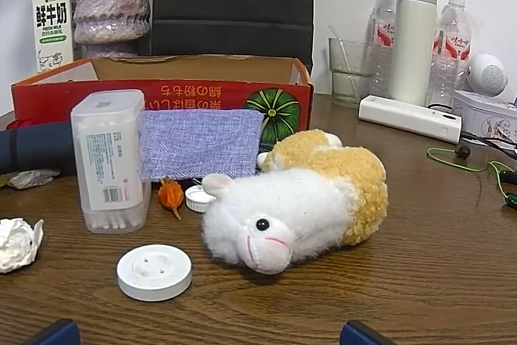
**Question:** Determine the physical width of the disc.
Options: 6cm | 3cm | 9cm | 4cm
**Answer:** 4cm

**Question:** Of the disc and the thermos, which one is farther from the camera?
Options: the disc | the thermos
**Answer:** the thermos

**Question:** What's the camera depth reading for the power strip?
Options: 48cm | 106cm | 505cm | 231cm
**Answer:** 48cm

